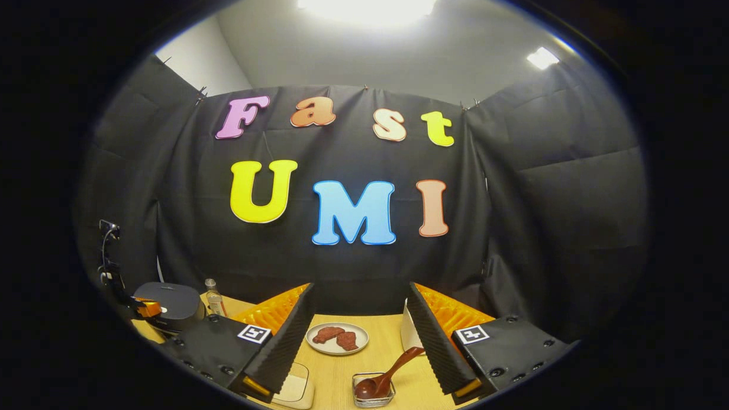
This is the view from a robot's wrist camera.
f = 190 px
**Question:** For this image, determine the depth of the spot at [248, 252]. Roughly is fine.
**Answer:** 72 centimeters

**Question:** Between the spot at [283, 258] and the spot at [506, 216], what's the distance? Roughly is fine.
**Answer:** 111 centimeters

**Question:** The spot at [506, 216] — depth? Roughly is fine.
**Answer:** 78 centimeters

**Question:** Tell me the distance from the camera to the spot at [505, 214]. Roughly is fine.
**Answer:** 79 centimeters

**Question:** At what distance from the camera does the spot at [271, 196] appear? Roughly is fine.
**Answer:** 78 centimeters

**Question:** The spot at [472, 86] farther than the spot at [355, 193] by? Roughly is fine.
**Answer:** 66 centimeters

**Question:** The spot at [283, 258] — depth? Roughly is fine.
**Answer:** 75 centimeters

